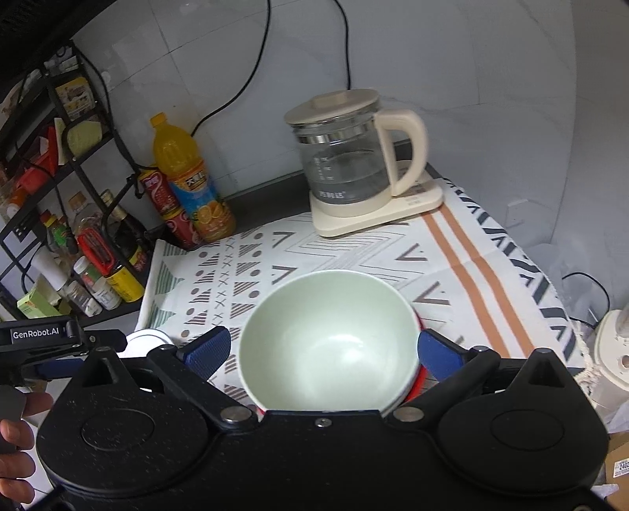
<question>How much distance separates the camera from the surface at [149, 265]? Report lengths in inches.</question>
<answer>19.7 in, roughly.</answer>
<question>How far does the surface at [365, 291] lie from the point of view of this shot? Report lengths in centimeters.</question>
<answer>Approximately 27.7 cm.</answer>
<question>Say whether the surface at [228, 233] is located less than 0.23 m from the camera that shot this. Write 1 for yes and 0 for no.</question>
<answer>0</answer>
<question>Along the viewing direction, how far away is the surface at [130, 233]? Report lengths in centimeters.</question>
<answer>49.2 cm, roughly.</answer>
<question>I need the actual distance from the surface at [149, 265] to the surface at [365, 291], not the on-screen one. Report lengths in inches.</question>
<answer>That's roughly 17.4 in.</answer>
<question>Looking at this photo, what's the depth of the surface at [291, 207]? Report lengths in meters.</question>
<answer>Maybe 0.576 m.</answer>
